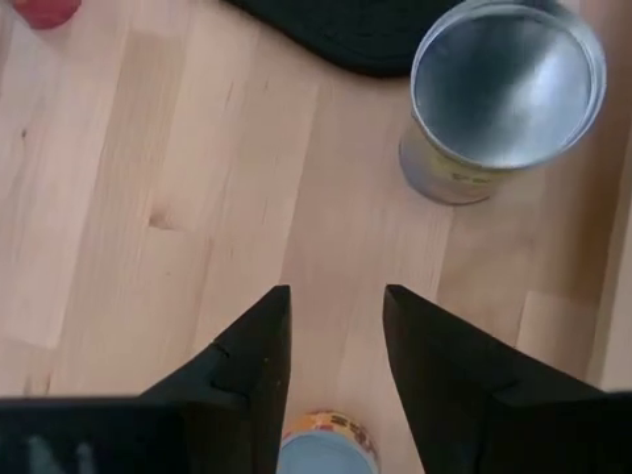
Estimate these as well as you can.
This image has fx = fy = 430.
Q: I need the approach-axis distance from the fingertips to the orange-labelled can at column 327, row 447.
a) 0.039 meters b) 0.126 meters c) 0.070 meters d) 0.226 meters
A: c
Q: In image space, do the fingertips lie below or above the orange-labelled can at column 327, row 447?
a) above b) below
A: a
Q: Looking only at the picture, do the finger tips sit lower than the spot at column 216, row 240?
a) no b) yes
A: b
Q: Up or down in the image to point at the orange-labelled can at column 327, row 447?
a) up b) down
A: b
